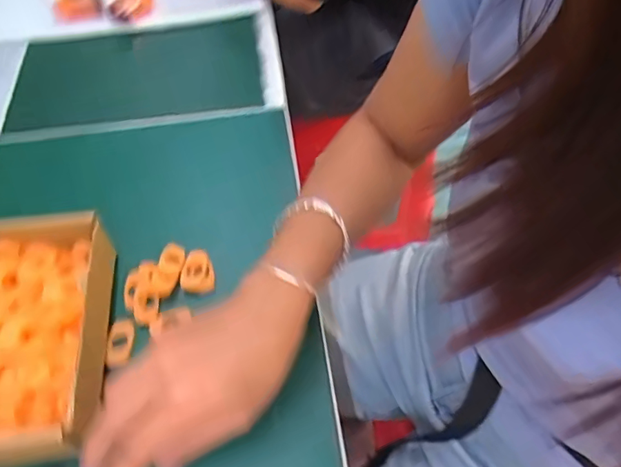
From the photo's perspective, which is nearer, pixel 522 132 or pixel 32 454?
pixel 522 132

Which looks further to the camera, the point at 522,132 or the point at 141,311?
the point at 141,311

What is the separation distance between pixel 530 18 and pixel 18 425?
1.231 feet

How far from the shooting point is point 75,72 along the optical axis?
0.61m

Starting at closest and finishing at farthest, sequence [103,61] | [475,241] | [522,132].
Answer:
[522,132], [475,241], [103,61]

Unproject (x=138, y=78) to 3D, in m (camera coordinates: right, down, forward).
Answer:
(-0.227, -0.204, 0.651)

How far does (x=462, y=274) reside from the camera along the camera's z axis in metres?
0.28

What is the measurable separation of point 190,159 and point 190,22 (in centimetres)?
19.9

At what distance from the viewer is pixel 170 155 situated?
540 mm

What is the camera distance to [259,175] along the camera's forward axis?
57.4cm

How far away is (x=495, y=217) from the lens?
265 millimetres

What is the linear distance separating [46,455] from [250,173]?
34.1 cm

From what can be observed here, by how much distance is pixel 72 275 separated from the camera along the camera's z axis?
0.37 m

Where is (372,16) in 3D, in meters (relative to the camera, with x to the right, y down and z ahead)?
(0.089, -0.311, 0.710)

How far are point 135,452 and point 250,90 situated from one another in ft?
1.93

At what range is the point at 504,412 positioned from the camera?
15.43 inches

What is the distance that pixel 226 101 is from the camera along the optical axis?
29.86 inches

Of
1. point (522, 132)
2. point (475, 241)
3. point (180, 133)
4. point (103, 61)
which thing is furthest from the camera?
point (103, 61)

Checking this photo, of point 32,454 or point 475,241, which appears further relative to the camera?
point 32,454

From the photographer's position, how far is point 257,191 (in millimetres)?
589

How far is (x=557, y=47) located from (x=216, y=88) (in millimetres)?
577

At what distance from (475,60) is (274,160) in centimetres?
32.6

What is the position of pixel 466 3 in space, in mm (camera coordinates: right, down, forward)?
(84, -124, 267)
